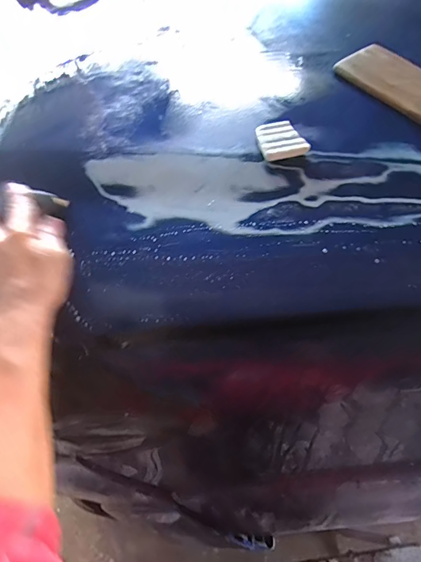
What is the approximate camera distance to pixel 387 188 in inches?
17.13

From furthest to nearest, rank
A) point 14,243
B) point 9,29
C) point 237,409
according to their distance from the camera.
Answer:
point 9,29 → point 237,409 → point 14,243

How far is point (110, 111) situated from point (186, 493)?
548 mm

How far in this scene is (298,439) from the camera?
0.449m

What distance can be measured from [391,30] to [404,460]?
2.378 ft

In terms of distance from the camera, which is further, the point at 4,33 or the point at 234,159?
the point at 4,33

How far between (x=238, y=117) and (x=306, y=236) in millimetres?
201

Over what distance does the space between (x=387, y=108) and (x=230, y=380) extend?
399mm

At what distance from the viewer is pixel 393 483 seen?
0.487 m

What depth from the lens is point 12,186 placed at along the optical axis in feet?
1.483

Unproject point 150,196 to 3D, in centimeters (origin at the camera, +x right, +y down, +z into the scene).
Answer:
(-7.2, -10.1, 45.5)

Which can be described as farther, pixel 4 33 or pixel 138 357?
pixel 4 33

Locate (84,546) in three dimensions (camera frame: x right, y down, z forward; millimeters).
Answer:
(-394, 827, 1183)

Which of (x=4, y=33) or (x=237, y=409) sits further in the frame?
(x=4, y=33)

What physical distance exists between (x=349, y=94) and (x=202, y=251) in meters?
0.305

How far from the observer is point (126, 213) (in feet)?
1.478

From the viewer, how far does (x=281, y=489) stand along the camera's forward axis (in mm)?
501

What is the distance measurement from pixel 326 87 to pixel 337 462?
493 millimetres

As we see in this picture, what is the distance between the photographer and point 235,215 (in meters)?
0.434

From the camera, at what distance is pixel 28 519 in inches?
10.53

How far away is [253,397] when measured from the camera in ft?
1.360

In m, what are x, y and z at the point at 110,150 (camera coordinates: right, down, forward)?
(-0.128, -0.167, 0.485)

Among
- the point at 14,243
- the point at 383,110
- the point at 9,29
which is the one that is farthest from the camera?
the point at 9,29
